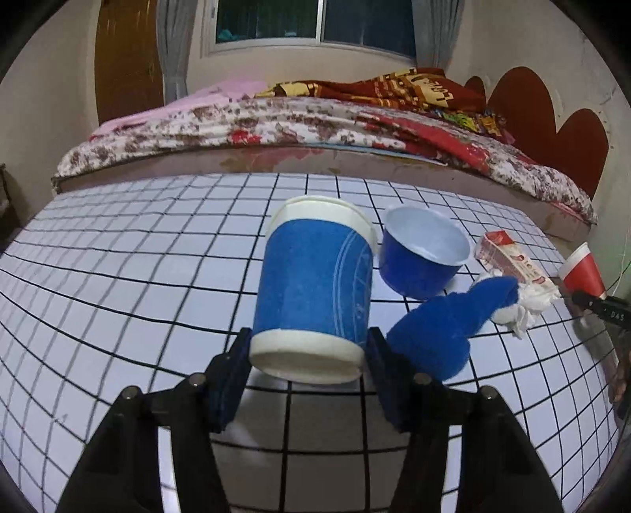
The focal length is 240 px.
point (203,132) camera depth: 36.7cm
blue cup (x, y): (314,292)
